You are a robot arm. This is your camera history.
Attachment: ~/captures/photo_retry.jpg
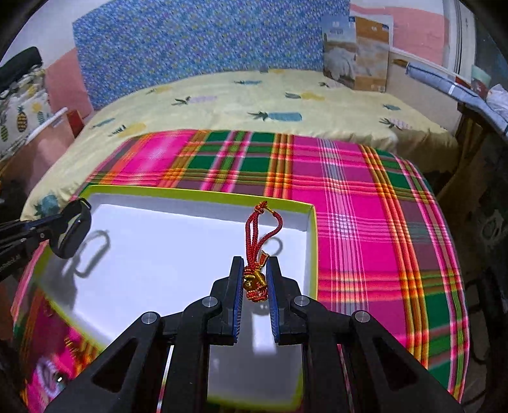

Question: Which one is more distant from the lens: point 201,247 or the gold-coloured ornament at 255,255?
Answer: point 201,247

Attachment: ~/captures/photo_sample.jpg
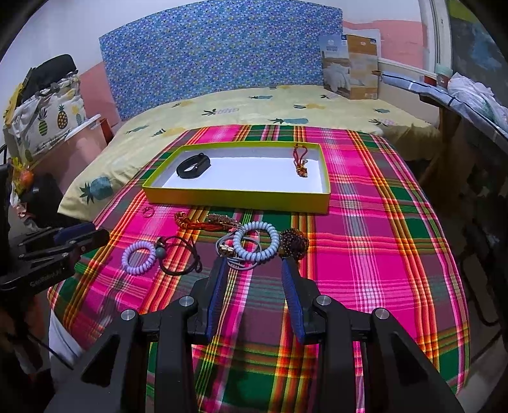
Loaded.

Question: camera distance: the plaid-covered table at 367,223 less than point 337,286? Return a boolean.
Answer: false

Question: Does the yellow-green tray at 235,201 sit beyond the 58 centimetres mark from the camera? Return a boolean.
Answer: false

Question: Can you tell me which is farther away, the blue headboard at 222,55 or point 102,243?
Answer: the blue headboard at 222,55

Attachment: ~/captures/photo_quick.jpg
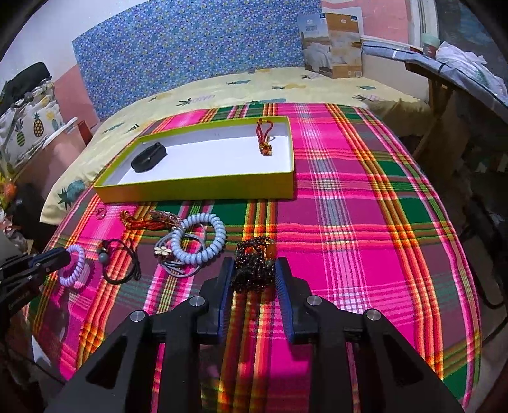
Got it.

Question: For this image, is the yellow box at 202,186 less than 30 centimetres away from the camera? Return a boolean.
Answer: true

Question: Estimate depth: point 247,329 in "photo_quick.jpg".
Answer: around 11.5 centimetres

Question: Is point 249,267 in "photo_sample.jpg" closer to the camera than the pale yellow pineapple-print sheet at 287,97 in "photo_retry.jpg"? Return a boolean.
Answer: true

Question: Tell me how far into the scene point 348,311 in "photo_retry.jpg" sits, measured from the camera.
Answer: around 12.6 centimetres

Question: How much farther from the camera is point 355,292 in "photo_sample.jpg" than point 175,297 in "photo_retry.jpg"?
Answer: 2.6 centimetres

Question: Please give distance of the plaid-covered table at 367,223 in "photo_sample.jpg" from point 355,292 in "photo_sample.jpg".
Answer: around 10.4 centimetres

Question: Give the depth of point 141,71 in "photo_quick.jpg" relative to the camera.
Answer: around 100.9 centimetres

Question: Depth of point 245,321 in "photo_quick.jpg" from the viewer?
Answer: around 12.0 centimetres

